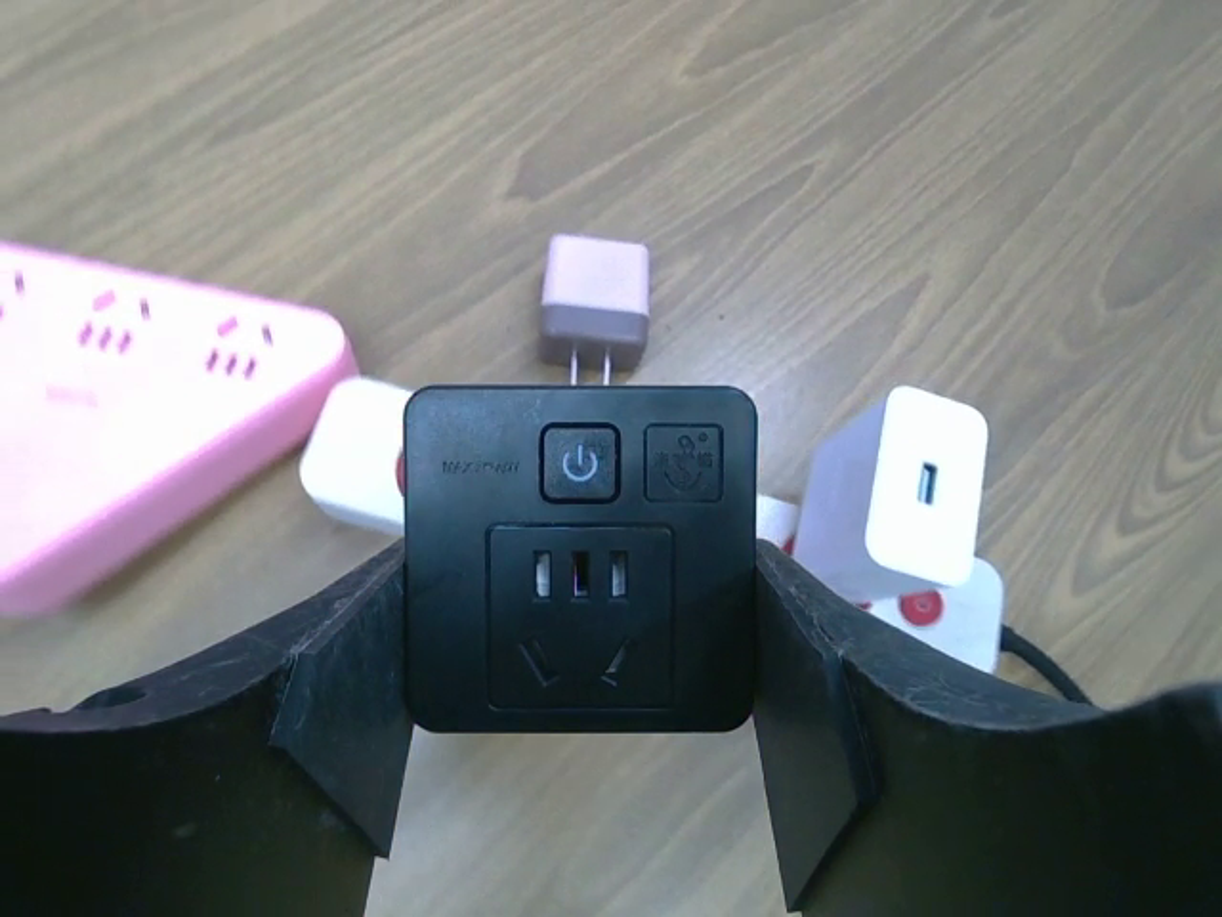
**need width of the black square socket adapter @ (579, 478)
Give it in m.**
0.058 m

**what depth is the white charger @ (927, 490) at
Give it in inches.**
8.2 in

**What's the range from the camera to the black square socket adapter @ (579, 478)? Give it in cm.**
12.4 cm

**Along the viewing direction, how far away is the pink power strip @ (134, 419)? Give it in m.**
0.235 m

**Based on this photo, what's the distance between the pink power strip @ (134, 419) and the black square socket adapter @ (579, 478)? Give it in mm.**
184 mm

